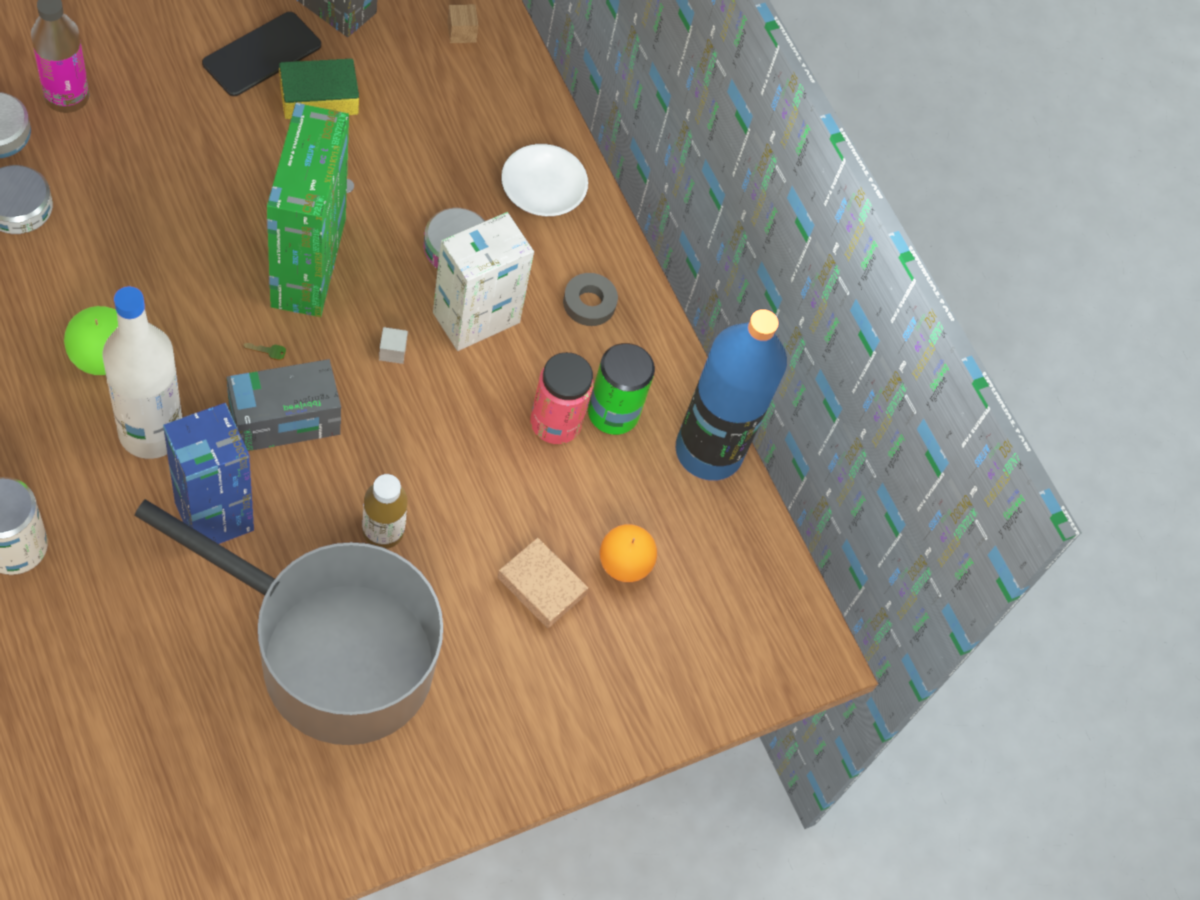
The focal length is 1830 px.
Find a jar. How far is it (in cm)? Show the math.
Location: (562, 398)
Edges: (536, 392), (587, 404)
Apparent span = √((587 − 536)² + (404 − 392)²) = 52 px
Physical span ≈ 6.3 cm
Distance from the camera = focal length × physical span / apparent span = 1830 × 6.3 / 52 = 221.7 cm
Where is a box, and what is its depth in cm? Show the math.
Location: (285, 404)
Edges: (278, 368), (291, 443)
Apparent span = √((291 − 278)² + (443 − 368)²) = 76 px
Physical span ≈ 9.3 cm
Distance from the camera = focal length × physical span / apparent span = 1830 × 9.3 / 76 = 223.9 cm
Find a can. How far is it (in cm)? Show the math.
Location: (620, 388)
Edges: (595, 380), (646, 397)
Apparent span = √((646 − 595)² + (397 − 380)²) = 54 px
Physical span ≈ 6.5 cm
Distance from the camera = focal length × physical span / apparent span = 1830 × 6.5 / 54 = 220.3 cm
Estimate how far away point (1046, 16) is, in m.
3.72
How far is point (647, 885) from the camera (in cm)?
279.5
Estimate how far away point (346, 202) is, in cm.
237.1
